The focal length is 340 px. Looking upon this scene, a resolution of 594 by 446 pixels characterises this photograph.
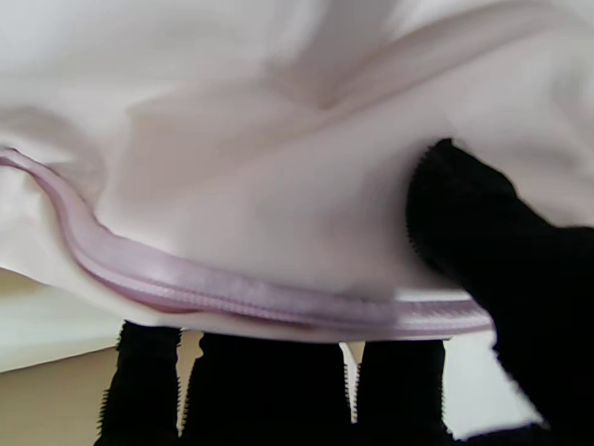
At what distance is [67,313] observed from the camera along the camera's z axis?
25.9 cm

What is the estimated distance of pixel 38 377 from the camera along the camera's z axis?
9.83 inches

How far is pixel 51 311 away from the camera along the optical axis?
0.26m

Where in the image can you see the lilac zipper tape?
(234, 297)

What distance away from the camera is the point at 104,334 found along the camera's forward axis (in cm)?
26.5

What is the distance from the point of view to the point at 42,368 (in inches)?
9.93

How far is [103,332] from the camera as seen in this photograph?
0.26 meters

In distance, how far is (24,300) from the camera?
0.822 feet

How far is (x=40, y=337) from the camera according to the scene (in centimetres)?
24.7
